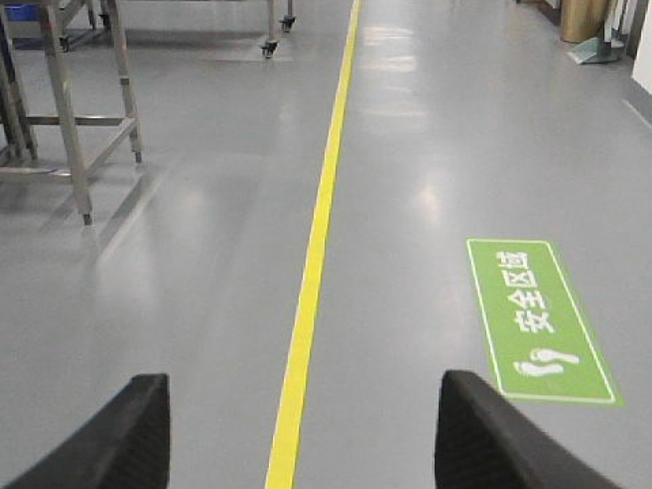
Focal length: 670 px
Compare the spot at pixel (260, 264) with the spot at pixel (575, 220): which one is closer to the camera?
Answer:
spot at pixel (260, 264)
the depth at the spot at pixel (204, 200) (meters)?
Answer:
2.52
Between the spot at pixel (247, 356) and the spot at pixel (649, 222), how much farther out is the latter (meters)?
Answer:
0.76
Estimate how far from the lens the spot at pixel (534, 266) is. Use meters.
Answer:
2.13
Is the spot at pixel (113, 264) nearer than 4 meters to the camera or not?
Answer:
Yes.
